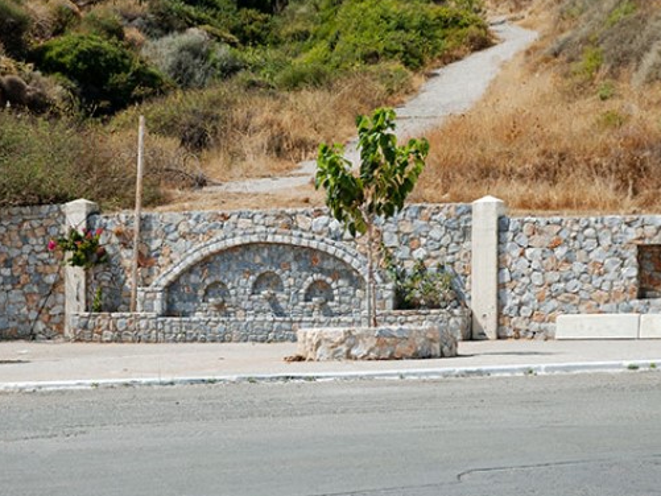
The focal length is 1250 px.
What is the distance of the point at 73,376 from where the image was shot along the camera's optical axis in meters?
17.2

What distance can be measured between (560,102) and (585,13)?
11.4m

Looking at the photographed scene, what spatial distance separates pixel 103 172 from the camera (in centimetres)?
2817

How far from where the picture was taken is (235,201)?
2826 cm

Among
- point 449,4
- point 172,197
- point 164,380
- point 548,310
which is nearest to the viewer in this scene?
point 164,380

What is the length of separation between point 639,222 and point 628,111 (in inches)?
406

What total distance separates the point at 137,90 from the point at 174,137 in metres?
9.47

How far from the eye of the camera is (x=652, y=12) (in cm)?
4083

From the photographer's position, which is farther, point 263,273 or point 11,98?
point 11,98

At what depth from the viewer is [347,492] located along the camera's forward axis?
9024 millimetres

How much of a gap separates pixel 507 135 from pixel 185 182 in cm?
792

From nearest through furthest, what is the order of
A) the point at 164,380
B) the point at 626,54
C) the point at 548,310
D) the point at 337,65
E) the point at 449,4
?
the point at 164,380 → the point at 548,310 → the point at 626,54 → the point at 337,65 → the point at 449,4

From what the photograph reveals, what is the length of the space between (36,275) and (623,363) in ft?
44.6

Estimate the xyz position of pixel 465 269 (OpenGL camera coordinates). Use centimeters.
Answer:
(257, -41, -2397)

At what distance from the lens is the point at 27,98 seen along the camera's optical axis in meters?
40.4

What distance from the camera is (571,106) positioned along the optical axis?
113 ft

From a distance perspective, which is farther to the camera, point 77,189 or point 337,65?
point 337,65

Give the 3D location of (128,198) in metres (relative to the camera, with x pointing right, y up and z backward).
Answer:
(-4.54, 1.11, -27.91)

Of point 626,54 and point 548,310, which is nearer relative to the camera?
point 548,310

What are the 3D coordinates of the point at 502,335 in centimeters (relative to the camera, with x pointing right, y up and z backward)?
(323, -165, -2370)

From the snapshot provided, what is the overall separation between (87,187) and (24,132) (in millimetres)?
2115

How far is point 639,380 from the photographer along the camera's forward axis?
50.3ft

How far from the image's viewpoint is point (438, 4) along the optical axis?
57.1 m
